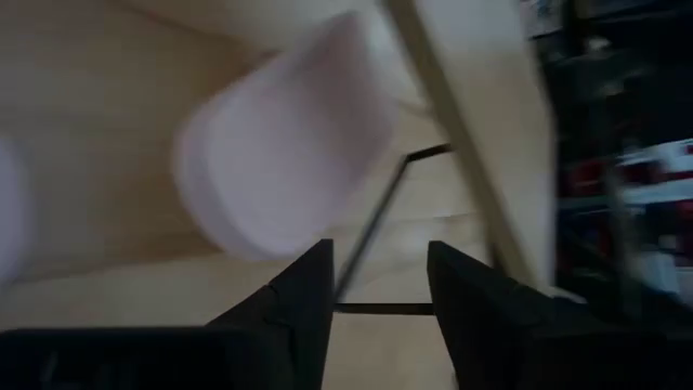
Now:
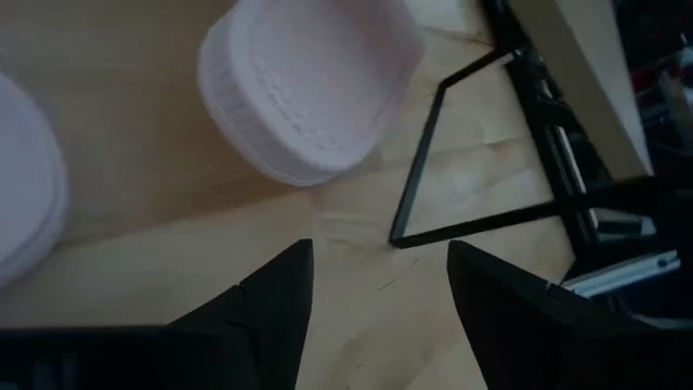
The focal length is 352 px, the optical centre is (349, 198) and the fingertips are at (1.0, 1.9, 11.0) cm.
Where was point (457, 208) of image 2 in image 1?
[399, 277]
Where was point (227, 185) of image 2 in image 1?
[182, 234]
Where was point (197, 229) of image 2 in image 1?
[145, 271]
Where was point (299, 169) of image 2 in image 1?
[246, 249]
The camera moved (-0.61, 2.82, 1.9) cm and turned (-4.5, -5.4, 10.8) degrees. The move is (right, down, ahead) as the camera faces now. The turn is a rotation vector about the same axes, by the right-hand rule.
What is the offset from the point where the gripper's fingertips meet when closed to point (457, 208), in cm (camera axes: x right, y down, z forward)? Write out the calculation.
Same point in image 1: (399, 277)
Lens distortion: small
Corrected for the turn = (399, 277) rotated by (4.5, 5.4, -10.8) degrees = (444, 236)
Disparity in y = 236 - 208 = 28 px
Pixels from centre = 236 - 198 = 38 px
Depth = (focal length · move down - pixels from centre · move ahead) / disparity = (352 · 2.82 - 38 · 1.9) / 28 = (992.64 - 72.2) / 28 = 920.44 / 28 = 32.9 cm
Right of the camera = (x - centre x) · depth / focal length = (457 - 349) · 32.9 / 352 = 10.1 cm
Down from the camera = (y - centre y) · depth / focal length = (208 - 198) · 32.9 / 352 = 0.9 cm
From the fingertips = (right, down, depth) - fingertips = (10.1, 0.9, 32.9) - (1.0, 1.9, 11.0) = (9.1, -1.0, 21.9) cm
Between the fingers? no
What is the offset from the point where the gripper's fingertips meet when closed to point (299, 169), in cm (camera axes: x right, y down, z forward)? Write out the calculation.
Same point in image 1: (246, 249)
Lens distortion: small
Corrected for the turn = (246, 249) rotated by (4.5, 5.4, -10.8) degrees = (290, 235)
Disparity in y = 235 - 169 = 66 px
Pixels from centre = 235 - 198 = 37 px
Depth = (focal length · move down - pixels from centre · move ahead) / disparity = (352 · 2.82 - 37 · 1.9) / 66 = (992.64 - 70.3) / 66 = 922.34 / 66 = 14.0 cm
Right of the camera = (x - centre x) · depth / focal length = (299 - 349) · 14.0 / 352 = -2.0 cm
Down from the camera = (y - centre y) · depth / focal length = (169 - 198) · 14.0 / 352 = -1.2 cm
From the fingertips = (right, down, depth) - fingertips = (-2.0, -1.2, 14.0) - (1.0, 1.9, 11.0) = (-3.0, -3.1, 3.0) cm
Between the fingers? no
